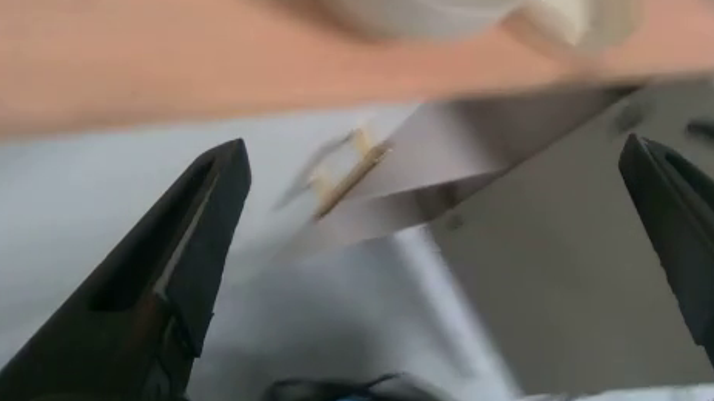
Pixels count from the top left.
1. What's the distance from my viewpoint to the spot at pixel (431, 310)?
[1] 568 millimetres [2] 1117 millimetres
2
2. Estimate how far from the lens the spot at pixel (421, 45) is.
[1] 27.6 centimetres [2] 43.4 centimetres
1
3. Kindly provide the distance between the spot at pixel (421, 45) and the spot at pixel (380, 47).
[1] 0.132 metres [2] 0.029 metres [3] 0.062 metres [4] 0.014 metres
2
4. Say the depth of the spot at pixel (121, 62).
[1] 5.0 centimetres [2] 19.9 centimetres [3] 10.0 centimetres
2
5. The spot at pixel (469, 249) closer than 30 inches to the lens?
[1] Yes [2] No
2
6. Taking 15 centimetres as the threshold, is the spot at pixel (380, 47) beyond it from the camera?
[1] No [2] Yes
2
